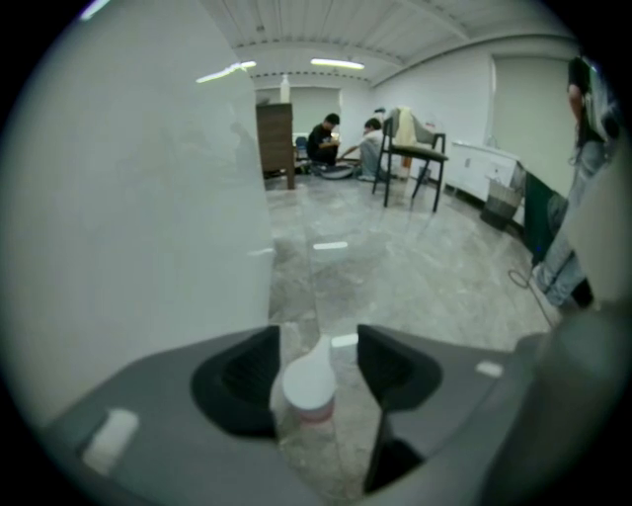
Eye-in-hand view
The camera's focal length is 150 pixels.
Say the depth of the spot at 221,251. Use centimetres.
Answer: 17.2 cm
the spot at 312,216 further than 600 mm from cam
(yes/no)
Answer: yes
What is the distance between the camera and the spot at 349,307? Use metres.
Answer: 0.383 m
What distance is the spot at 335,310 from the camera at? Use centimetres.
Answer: 37.8 cm
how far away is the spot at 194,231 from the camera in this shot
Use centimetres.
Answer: 11.6 cm
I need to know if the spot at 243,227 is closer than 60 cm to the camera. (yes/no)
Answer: yes
